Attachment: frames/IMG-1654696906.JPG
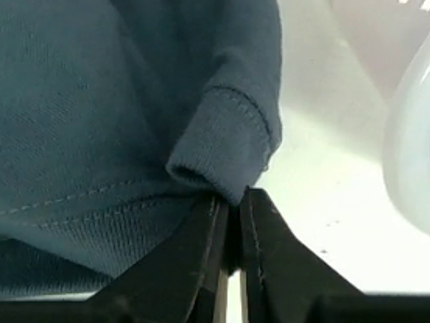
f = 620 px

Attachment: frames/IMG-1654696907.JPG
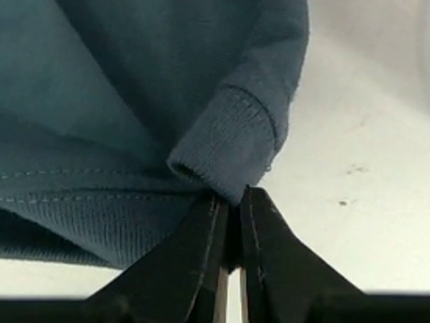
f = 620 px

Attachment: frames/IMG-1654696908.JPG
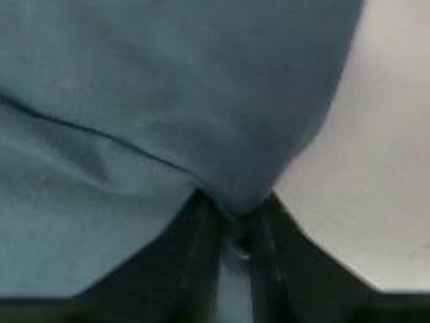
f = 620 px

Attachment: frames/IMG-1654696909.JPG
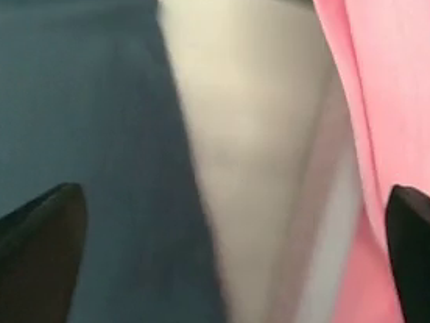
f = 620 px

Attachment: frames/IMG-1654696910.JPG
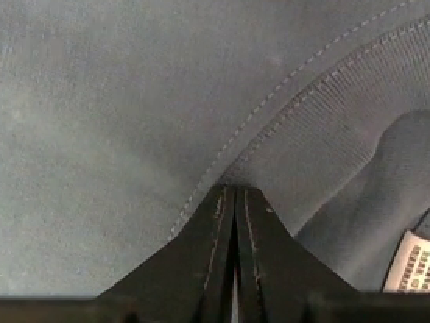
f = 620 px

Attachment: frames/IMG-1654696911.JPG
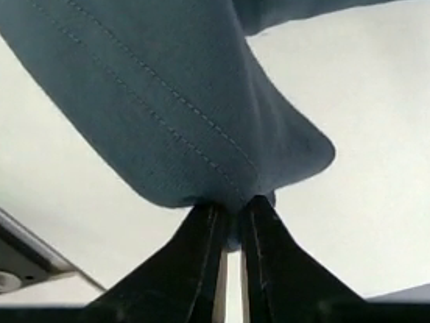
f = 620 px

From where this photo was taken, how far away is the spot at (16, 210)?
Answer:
Roughly 39.9 centimetres
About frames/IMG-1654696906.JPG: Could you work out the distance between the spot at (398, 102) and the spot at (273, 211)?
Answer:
Roughly 4.5 centimetres
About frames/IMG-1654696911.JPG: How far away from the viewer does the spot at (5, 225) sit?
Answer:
Roughly 41.7 centimetres
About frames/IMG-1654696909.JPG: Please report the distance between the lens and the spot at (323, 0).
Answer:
Roughly 21.3 centimetres
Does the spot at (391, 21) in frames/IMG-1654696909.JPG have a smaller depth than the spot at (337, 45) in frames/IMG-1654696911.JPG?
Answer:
Yep
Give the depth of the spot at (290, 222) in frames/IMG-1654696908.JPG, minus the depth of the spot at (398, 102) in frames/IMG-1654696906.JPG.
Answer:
-2.8 centimetres
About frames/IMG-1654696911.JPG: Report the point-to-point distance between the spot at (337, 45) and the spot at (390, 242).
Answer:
Roughly 19.6 centimetres
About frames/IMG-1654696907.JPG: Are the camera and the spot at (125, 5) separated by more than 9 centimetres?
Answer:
Yep
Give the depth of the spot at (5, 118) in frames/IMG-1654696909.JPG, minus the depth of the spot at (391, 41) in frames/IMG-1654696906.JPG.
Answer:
9.7 centimetres
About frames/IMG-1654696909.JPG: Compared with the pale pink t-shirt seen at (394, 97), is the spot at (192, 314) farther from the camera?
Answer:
Yep
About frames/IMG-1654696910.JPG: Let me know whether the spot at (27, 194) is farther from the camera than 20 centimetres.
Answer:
Nope
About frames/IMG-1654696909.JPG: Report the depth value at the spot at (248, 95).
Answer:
Roughly 31.7 centimetres
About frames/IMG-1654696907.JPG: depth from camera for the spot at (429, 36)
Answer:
Roughly 11.1 centimetres
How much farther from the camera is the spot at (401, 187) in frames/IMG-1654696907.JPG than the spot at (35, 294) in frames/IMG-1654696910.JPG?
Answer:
12.3 centimetres
